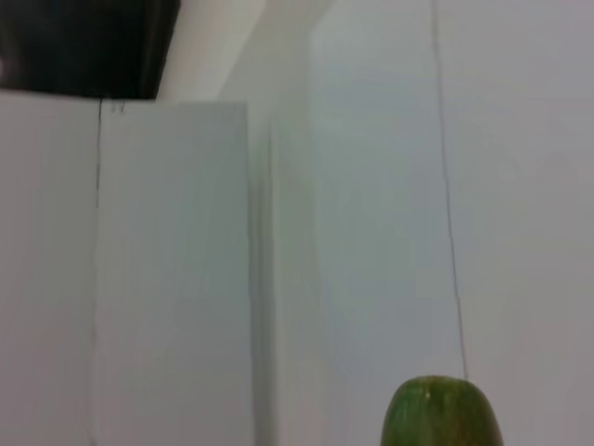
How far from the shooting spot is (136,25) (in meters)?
2.807

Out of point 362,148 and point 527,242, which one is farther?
point 362,148

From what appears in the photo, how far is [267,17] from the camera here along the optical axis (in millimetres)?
1236

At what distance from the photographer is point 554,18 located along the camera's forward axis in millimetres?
493

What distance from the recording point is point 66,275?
132.2 cm

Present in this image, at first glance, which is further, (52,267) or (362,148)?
(52,267)

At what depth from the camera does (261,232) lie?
132.1cm

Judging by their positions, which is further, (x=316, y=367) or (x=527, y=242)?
(x=316, y=367)

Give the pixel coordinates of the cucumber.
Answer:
(442,414)

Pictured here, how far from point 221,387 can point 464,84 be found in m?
0.945

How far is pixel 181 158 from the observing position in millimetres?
1341

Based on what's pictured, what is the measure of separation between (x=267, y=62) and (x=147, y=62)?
1617 millimetres

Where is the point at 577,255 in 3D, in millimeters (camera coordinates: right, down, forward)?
(230, 26, 475)

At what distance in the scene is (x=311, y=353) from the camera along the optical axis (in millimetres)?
1044

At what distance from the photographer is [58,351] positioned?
1310 millimetres

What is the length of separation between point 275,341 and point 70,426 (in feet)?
1.694

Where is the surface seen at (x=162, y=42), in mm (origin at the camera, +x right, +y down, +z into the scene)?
(-633, -827, 2559)

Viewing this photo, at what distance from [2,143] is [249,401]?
2.695ft
